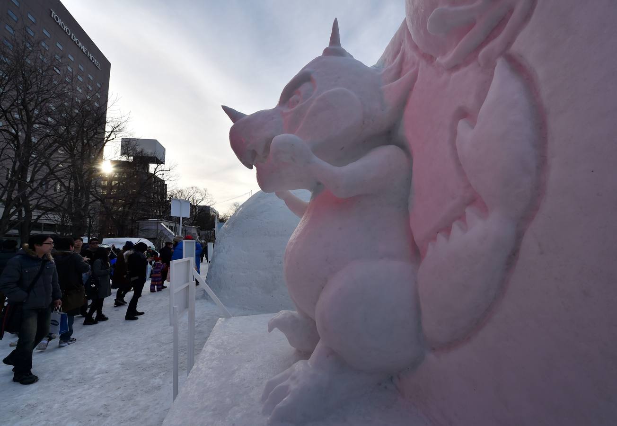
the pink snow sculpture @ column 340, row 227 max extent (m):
2.18
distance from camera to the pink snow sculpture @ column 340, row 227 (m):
2.23
